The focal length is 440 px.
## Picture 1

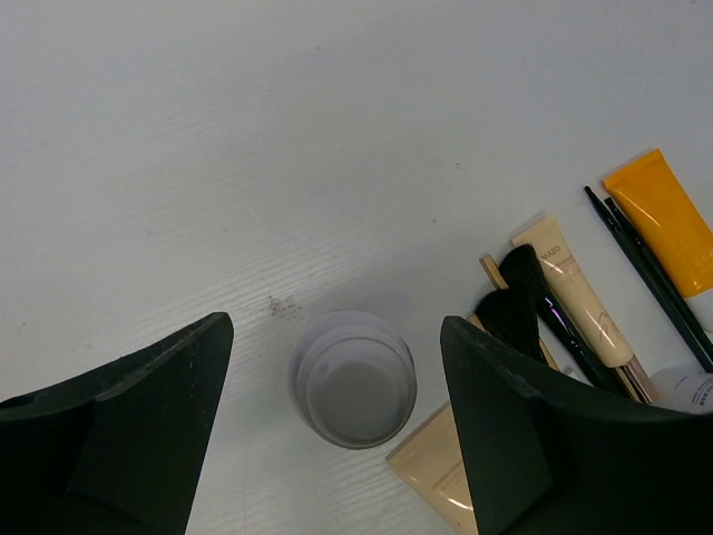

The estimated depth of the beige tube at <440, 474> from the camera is 0.246 meters.
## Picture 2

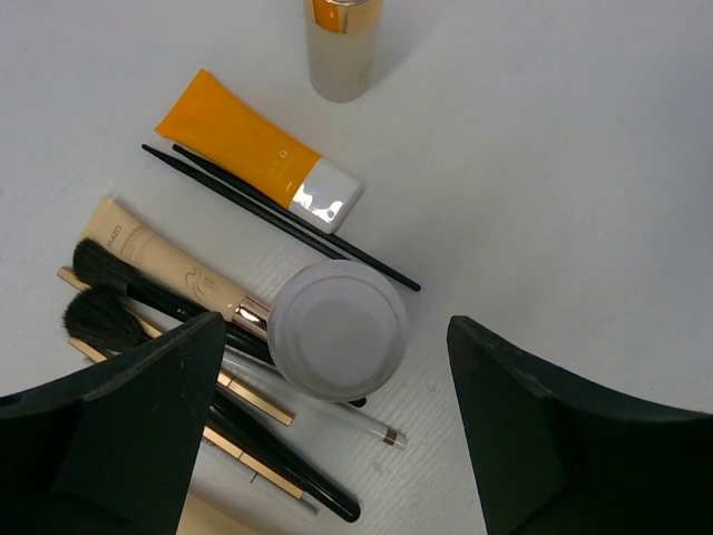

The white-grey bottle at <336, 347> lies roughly 0.053 meters from the fingertips.
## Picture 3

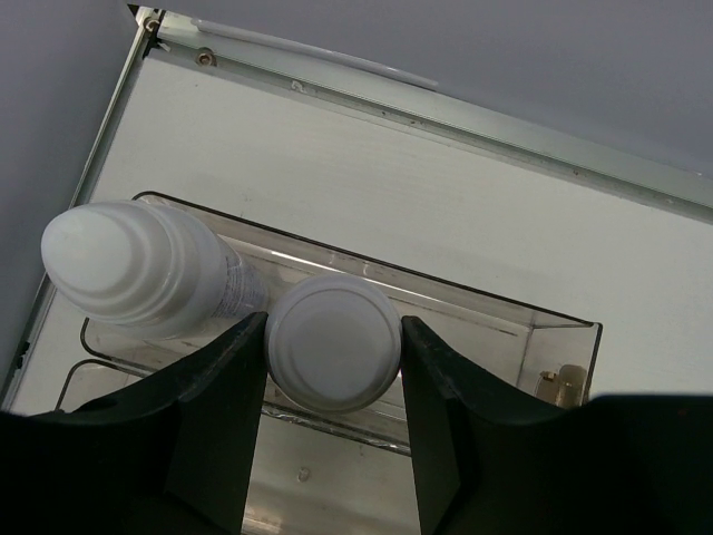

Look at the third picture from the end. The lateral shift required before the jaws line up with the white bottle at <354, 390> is 0.006 meters to the right.
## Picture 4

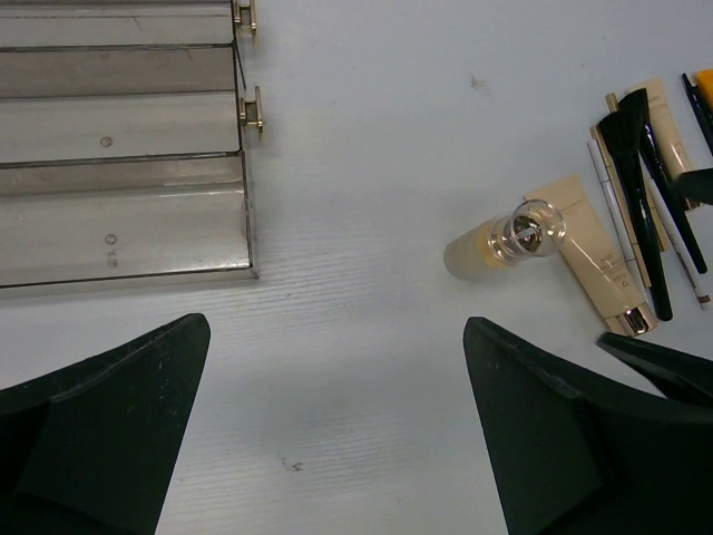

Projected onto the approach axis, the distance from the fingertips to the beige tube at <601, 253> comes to 0.156 meters.
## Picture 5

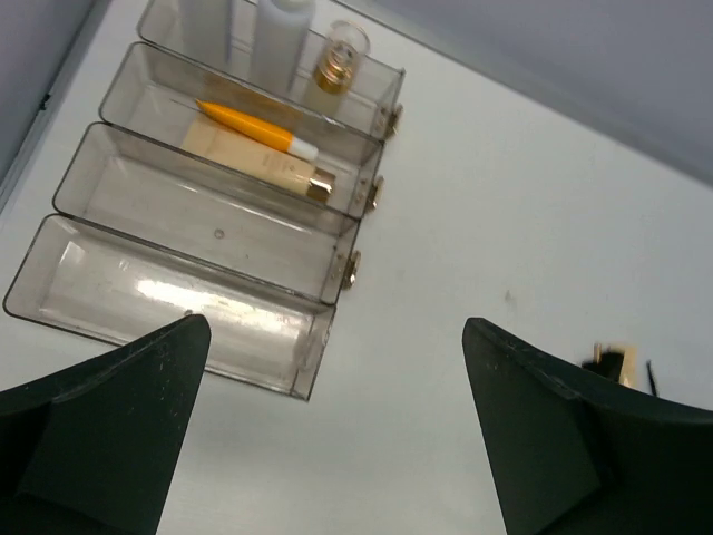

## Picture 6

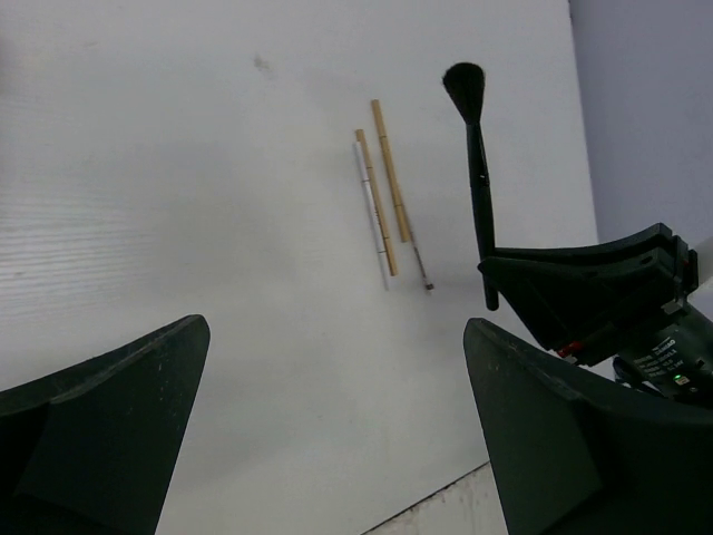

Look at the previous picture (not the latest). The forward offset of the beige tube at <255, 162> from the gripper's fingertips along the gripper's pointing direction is 0.249 meters.
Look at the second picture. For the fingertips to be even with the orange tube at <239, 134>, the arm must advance 0.127 meters.
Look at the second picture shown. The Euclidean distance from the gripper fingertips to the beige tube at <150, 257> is 0.131 meters.
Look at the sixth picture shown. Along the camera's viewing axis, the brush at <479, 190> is 0.315 meters out.
